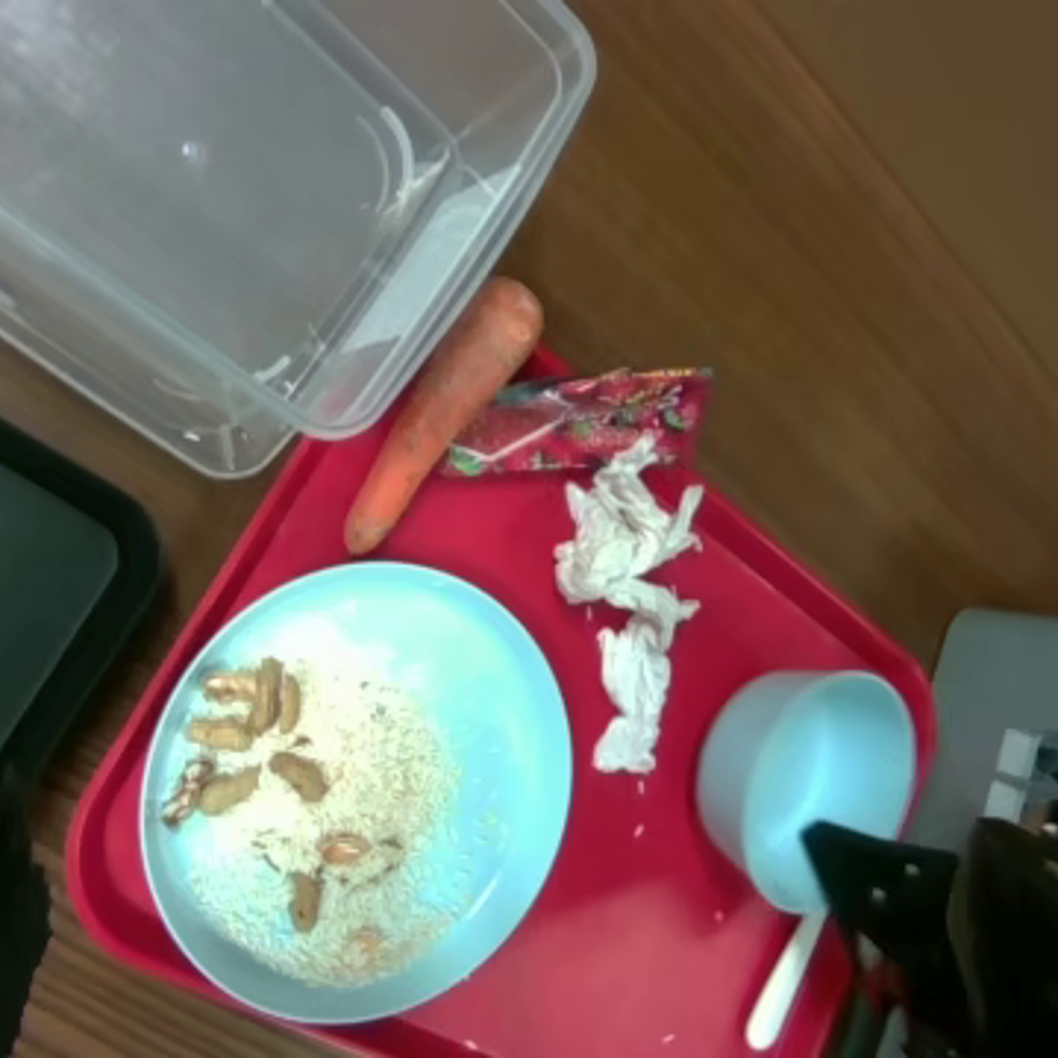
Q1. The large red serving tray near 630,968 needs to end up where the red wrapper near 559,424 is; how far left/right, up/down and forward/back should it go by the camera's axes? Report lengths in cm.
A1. Left: 3.7 centimetres, up: 26.3 centimetres, back: 3.0 centimetres.

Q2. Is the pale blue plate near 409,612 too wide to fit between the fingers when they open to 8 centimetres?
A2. Yes.

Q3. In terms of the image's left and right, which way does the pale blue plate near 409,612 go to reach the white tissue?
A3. Right.

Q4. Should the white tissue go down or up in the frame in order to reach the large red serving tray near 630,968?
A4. Down.

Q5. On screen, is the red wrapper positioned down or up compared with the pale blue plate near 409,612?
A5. Up.

